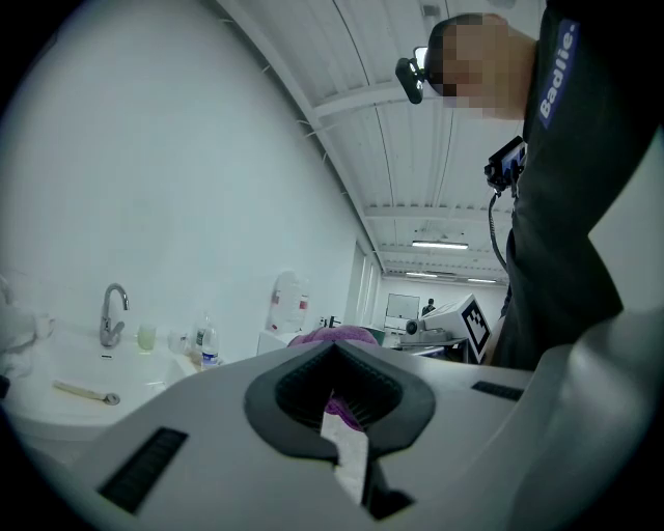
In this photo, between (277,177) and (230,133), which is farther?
(277,177)

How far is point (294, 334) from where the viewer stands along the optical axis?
109.0 centimetres

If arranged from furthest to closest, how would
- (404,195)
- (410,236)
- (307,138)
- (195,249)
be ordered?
(410,236) → (404,195) → (307,138) → (195,249)

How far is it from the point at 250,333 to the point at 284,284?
0.429 metres

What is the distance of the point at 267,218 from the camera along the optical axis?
106.7 cm

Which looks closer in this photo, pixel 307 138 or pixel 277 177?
pixel 277 177

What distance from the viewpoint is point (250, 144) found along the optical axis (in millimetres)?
840

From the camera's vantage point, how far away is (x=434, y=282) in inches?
173.81

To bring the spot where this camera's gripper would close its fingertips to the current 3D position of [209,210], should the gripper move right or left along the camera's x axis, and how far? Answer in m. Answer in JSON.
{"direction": "left", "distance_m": 0.668}

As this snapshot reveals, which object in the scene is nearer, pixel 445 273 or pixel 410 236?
pixel 410 236

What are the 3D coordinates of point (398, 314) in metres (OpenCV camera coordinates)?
(2.198, 1.651, 4.821)

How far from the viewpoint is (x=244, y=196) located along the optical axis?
875 mm

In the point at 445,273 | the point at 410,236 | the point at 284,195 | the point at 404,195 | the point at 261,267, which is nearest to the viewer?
the point at 261,267

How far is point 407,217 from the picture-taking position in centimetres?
246.1

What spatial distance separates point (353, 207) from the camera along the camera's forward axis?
9.135ft

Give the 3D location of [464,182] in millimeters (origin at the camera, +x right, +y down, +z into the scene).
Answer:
(1803, -1137, 1618)

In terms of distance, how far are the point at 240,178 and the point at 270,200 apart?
11.07 inches

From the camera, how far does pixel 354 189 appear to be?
2188 millimetres

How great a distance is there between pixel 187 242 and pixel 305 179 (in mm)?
1204

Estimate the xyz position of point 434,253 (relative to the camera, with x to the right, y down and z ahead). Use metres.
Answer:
(2.616, -0.293, 3.612)

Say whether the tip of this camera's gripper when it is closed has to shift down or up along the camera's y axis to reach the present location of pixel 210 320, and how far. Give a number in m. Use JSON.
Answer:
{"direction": "down", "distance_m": 0.259}

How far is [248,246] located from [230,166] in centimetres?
51.4

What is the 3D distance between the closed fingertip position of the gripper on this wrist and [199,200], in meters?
0.950

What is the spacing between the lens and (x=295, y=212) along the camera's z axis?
4.412 ft

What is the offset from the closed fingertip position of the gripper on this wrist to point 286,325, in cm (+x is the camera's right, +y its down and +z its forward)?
(-33.9, 38.7, 96.8)

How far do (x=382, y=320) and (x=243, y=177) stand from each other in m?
4.897

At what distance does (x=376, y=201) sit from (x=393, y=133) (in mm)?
1298
